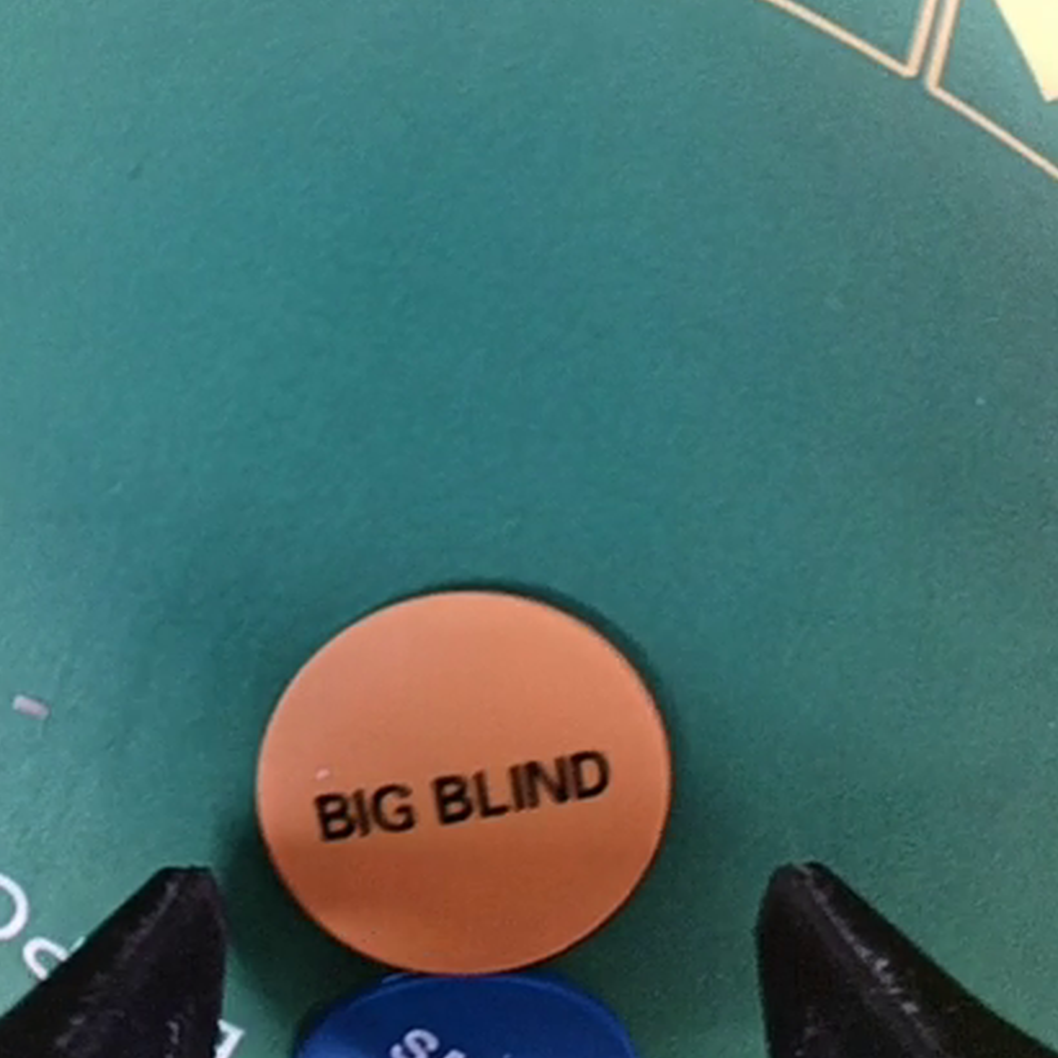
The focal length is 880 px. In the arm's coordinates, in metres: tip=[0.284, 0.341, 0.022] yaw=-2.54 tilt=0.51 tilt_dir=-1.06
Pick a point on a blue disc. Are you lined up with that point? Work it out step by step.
Blue disc: at (460, 1036)
Where the gripper would land: (489, 909)
Offset right in the picture ≈ -0.004 m
Offset up in the picture ≈ -0.019 m
Picture right, in the arm's axes = (cos(yaw), sin(yaw)) = (cos(-2.54), sin(-2.54)) = (-0.824, -0.566)
Picture up, in the arm's axes = (-sin(yaw), cos(yaw)) = (0.566, -0.824)
Move = offset right × picture right + offset up × picture up = -0.004 × (-0.824, -0.566) + (-0.019) × (0.566, -0.824) = (-0.007, 0.018) m
New position = tip + move = (0.284, 0.341) + (-0.007, 0.018) = (0.277, 0.359) m
Length of the move = √((-0.007)² + 0.018²) = 0.019 m
Lined up (within 0.02 m)? 0.019 < 0.02, so yes
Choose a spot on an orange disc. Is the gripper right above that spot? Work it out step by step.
Orange disc: at (463, 780)
Where the gripper would land: (489, 909)
Offset right in the picture ≈ -0.003 m
Offset up in the picture ≈ 0.017 m
Picture right, in the arm's axes = (cos(yaw), sin(yaw)) = (cos(-2.54), sin(-2.54)) = (-0.824, -0.566)
Picture up, in the arm's axes = (-sin(yaw), cos(yaw)) = (0.566, -0.824)
Move = offset right × picture right + offset up × picture up = -0.003 × (-0.824, -0.566) + 0.017 × (0.566, -0.824) = (0.012, -0.012) m
New position = tip + move = (0.284, 0.341) + (0.012, -0.012) = (0.296, 0.329) m
Length of the move = √(0.012² + (-0.012)²) = 0.017 m
Lined up (within 0.02 m)? 0.017 < 0.02, so yes
